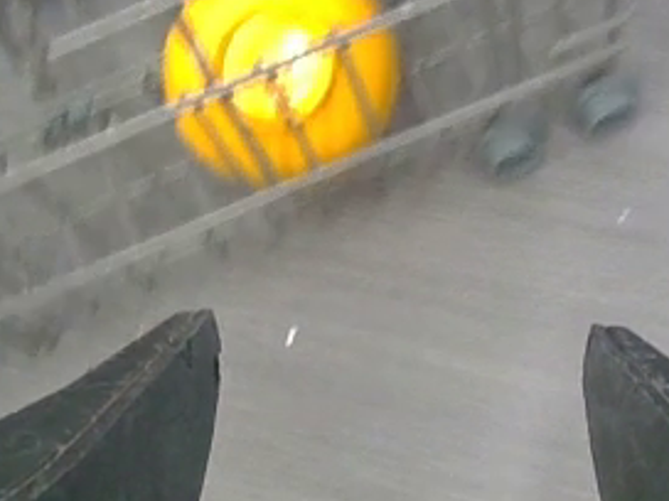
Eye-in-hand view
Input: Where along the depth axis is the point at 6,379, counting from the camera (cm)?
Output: About 50.6 centimeters from the camera.
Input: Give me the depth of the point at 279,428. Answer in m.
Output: Maybe 0.460 meters.
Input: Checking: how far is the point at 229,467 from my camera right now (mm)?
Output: Looks like 459 millimeters.
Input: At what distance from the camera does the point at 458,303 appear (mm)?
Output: About 461 millimeters from the camera.
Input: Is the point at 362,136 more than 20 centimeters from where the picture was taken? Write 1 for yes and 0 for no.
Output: 1
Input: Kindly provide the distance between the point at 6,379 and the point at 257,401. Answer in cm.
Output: It's about 13.5 centimeters.
